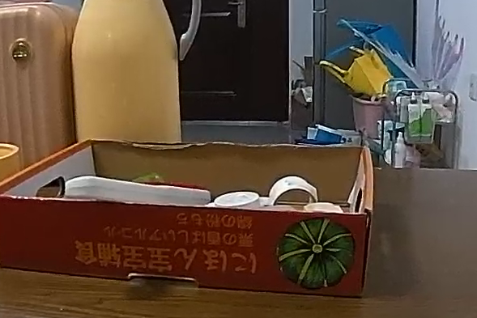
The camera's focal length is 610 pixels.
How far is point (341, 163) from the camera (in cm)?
65.7
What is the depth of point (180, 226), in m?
0.46
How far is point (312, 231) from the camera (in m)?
0.45
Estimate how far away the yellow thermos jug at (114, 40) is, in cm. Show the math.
Real size ~ 14.8 cm
Opposite edges: (73, 38), (189, 46)
Size in pixels = sqrt((189 - 73)**2 + (46 - 38)**2) = 116 px
Distance from the camera = focal length * real size / size in pixels = 610 * 14.8 / 116 = 77.8 cm
